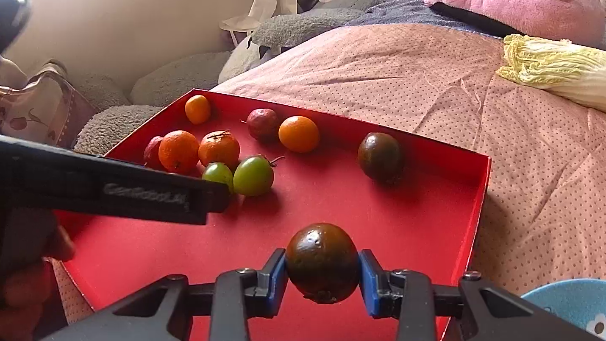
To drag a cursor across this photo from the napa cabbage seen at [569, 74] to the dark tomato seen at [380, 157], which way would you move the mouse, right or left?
left

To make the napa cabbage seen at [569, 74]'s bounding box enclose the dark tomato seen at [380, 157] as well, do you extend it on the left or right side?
left

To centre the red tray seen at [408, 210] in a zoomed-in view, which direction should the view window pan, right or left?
right

